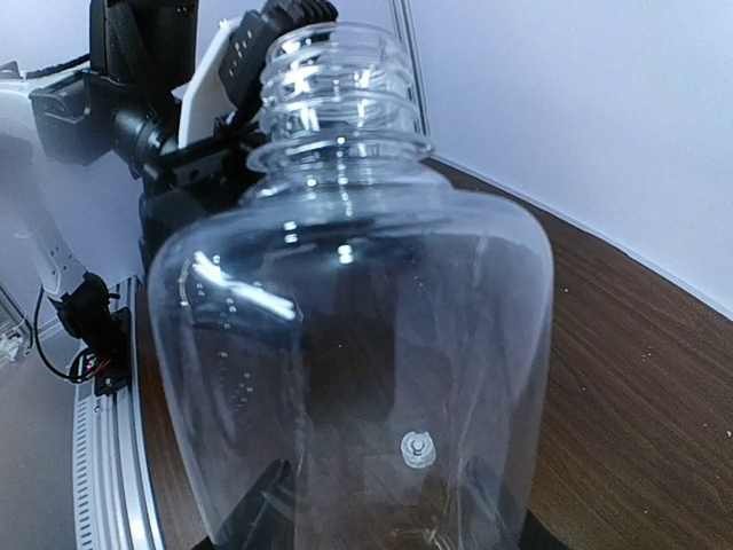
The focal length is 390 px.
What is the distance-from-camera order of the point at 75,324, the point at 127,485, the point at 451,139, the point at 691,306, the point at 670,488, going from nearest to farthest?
the point at 670,488
the point at 127,485
the point at 691,306
the point at 75,324
the point at 451,139

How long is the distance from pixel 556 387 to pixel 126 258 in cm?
78.8

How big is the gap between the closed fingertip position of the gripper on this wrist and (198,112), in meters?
0.164

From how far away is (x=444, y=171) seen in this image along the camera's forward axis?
0.801 m

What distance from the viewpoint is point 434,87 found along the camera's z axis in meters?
0.768

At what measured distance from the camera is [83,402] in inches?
17.99

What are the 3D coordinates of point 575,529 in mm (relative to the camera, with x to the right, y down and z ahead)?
(174, 220, 251)

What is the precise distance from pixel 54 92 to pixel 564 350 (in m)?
0.535

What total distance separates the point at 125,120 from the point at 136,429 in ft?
1.306

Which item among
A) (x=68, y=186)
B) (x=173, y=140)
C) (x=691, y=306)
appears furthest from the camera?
(x=68, y=186)

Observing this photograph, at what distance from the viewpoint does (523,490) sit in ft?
0.958

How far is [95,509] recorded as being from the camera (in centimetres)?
32.1

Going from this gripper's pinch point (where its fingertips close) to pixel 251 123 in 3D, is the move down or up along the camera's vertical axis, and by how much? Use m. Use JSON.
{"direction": "up", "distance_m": 0.125}

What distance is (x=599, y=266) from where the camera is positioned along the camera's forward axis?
0.491 meters

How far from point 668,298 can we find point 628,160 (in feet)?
0.655

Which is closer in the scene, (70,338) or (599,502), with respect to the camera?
(599,502)

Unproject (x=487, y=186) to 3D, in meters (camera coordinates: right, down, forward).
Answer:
(0.222, -0.168, 0.719)

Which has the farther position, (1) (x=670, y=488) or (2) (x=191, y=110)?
(1) (x=670, y=488)

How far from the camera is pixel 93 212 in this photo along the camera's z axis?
0.614m

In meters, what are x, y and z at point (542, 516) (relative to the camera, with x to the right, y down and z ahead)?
(0.148, 0.211, 0.270)

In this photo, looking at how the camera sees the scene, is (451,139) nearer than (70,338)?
No

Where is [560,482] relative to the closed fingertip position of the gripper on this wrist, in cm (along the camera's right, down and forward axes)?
(16.9, 13.6, 19.7)

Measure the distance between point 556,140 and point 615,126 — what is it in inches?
4.71

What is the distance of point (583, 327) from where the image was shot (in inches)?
16.51

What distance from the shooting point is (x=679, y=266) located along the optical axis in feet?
1.437

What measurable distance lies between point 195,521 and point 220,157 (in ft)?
1.173

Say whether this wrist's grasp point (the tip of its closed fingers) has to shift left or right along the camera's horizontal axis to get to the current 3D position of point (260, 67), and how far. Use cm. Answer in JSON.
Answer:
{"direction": "left", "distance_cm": 4.4}
